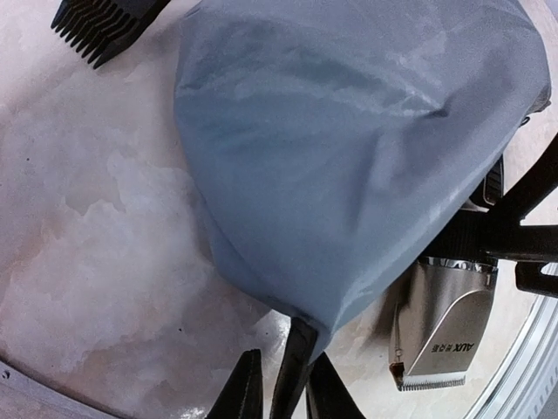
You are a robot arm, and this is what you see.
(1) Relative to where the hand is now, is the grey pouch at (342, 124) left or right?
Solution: right
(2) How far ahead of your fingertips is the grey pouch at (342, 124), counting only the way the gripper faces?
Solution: 5 cm
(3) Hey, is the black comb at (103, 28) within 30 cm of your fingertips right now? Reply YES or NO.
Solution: YES
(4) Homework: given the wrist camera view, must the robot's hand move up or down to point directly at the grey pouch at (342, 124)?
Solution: up
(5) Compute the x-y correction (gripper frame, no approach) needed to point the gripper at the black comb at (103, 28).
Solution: 8 cm left; 11 cm up
